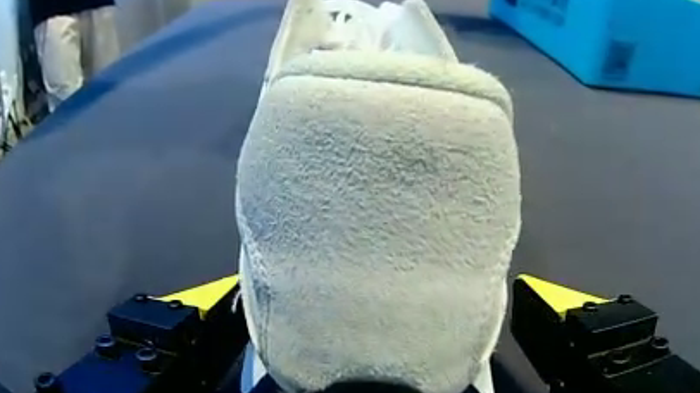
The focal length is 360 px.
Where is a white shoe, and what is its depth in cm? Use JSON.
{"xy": [378, 200], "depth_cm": 5.3}
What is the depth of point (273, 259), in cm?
5.5
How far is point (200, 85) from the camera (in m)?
0.343
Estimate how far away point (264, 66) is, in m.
0.386
